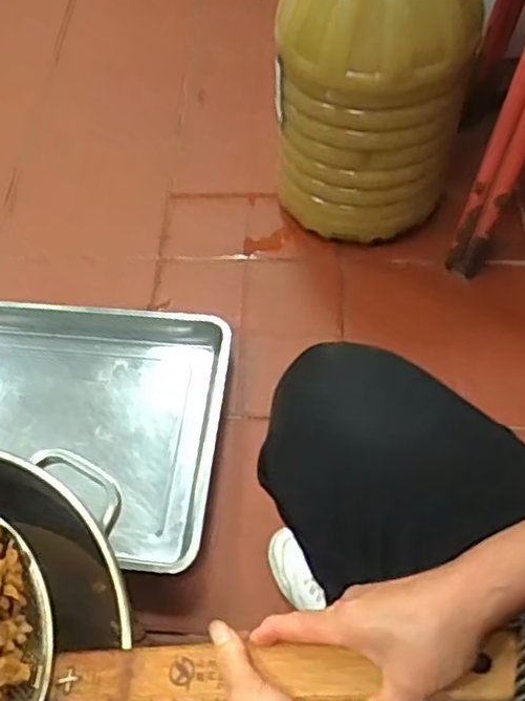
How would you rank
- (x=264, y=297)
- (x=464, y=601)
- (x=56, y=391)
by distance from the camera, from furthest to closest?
(x=264, y=297) → (x=56, y=391) → (x=464, y=601)

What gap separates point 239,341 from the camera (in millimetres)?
1053

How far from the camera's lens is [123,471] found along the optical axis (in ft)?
3.008

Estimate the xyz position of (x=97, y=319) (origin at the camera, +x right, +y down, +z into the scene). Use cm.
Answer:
(-25.0, -4.7, 102.4)

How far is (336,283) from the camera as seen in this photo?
112.6cm

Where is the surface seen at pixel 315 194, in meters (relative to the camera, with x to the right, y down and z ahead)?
(0.082, -0.245, 1.103)

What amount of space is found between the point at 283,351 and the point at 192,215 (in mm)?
307

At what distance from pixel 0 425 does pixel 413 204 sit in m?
0.707

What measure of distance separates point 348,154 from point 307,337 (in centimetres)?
27.4

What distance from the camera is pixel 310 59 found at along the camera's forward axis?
94.4 cm

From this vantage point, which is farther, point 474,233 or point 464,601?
point 474,233

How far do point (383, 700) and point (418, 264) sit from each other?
84.9 cm

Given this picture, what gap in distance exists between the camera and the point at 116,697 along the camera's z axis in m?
0.442

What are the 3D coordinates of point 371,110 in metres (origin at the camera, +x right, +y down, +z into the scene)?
(0.144, -0.320, 0.950)

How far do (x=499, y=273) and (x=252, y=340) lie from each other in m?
0.407

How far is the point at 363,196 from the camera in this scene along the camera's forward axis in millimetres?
1075

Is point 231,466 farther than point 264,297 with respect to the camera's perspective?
No

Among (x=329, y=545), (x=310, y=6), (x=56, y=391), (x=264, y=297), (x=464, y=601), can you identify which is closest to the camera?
(x=464, y=601)

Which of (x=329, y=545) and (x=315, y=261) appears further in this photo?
(x=315, y=261)

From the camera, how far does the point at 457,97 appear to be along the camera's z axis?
0.935 m

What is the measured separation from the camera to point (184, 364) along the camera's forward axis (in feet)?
3.362

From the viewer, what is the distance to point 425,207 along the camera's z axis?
1099mm

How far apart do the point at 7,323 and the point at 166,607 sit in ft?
1.698
